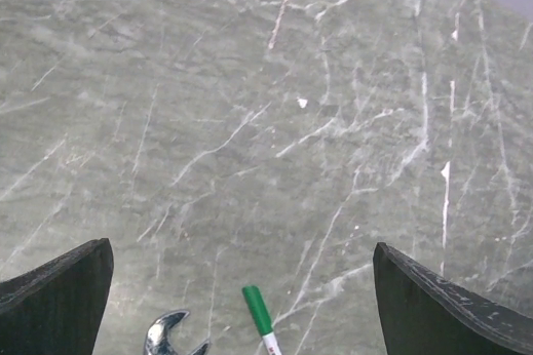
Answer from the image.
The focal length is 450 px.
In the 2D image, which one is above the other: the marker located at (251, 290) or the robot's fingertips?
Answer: the robot's fingertips
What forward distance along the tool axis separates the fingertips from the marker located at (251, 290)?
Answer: 3.7 inches
